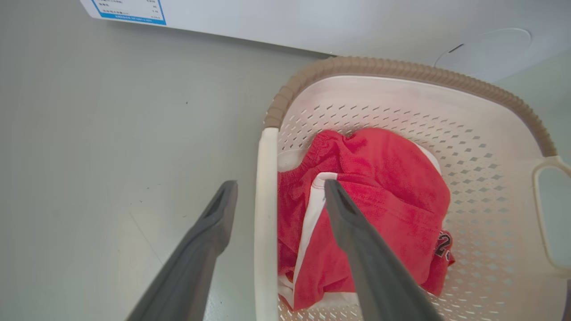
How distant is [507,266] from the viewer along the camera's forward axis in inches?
8.13

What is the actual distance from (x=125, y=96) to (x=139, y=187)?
108 millimetres

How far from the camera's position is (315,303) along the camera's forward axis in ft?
0.649

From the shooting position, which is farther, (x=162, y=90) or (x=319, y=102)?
(x=162, y=90)

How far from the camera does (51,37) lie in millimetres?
240

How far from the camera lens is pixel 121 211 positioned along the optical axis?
0.222 meters

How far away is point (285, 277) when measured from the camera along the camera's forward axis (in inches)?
8.00

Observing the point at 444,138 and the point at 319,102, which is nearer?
the point at 319,102

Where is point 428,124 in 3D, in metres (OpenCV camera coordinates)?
(0.148, -0.030, 0.215)

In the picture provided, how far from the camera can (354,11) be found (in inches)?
8.23

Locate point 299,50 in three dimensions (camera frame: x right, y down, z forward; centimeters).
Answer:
(2.2, -14.5, 29.8)

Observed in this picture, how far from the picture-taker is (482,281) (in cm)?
22.1

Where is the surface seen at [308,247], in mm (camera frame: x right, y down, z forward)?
(23, 87, 199)

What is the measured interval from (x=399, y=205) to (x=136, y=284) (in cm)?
27.4

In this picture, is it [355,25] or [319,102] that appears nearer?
[319,102]

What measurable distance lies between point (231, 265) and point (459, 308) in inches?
9.85

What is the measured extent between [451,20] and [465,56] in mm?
81

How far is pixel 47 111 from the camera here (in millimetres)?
224

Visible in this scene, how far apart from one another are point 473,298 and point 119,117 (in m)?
0.438

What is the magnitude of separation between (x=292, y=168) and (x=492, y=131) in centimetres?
20.2

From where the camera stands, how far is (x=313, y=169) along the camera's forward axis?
217 mm
